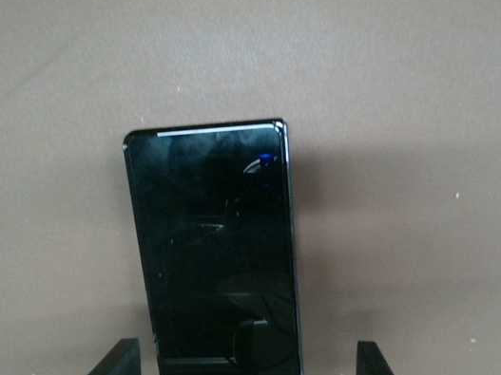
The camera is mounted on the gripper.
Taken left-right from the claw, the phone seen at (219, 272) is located 1.4 cm to the left.
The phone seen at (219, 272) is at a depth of 16.1 cm.
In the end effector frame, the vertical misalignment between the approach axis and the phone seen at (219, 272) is 3.5 cm up.
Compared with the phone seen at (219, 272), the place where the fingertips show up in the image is lower.
